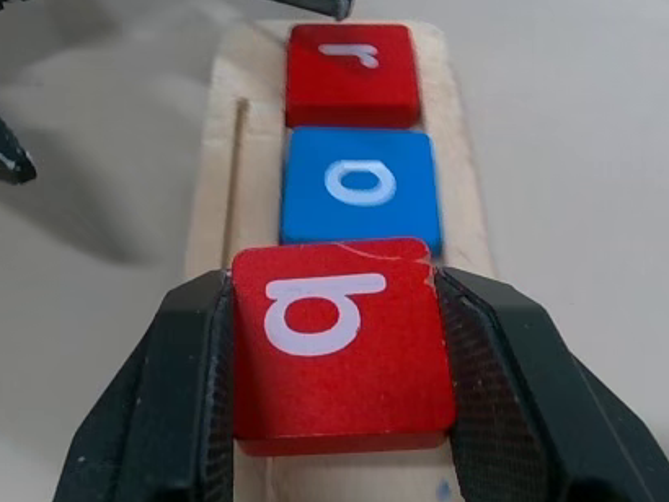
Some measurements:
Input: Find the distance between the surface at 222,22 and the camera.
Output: About 18.0 centimetres.
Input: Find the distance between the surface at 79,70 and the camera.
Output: About 16.5 centimetres.
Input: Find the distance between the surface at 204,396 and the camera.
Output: About 6.6 centimetres.
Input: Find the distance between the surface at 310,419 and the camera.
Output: About 8.9 centimetres.
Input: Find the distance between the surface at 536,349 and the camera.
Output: About 7.4 centimetres.
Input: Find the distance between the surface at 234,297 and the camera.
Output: About 9.7 centimetres.
